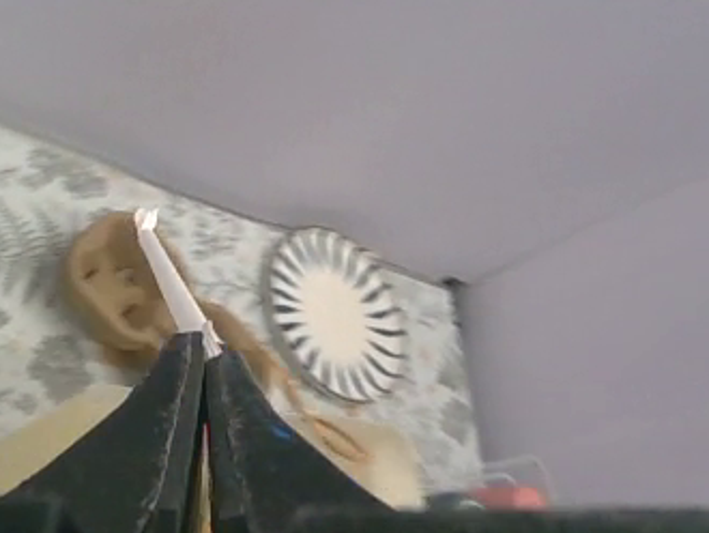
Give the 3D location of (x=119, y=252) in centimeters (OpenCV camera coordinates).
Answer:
(-20.3, -1.2, 70.7)

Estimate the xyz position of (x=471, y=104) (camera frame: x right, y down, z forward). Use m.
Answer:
(0.107, -0.153, 0.822)

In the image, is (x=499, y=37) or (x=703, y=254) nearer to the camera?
(x=499, y=37)

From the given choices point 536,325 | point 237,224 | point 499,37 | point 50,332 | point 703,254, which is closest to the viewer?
point 50,332

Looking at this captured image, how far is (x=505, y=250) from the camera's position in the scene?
3.612 ft

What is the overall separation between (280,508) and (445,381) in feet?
3.235

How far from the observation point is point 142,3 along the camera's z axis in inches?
25.16

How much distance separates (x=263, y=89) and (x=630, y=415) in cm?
55.0

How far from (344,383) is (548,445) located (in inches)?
11.31

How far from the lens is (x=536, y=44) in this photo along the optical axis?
0.762 meters

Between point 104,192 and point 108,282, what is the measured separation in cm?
11.1

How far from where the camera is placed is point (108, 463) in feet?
0.278

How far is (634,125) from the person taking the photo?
2.941 ft

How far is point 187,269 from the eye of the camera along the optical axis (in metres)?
0.806

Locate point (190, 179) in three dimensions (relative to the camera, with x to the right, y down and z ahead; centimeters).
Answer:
(-16.8, -8.9, 84.6)

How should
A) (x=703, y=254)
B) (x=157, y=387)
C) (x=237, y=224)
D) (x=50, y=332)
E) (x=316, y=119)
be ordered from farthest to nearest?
(x=703, y=254) → (x=237, y=224) → (x=316, y=119) → (x=50, y=332) → (x=157, y=387)

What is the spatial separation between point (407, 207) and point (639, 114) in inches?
9.88

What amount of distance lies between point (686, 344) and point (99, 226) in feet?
2.099

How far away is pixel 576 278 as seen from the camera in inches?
42.17

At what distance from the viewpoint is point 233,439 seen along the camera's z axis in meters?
0.094

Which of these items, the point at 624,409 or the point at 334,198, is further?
the point at 624,409

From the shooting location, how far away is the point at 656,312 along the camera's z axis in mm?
996

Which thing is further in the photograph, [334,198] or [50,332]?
[334,198]
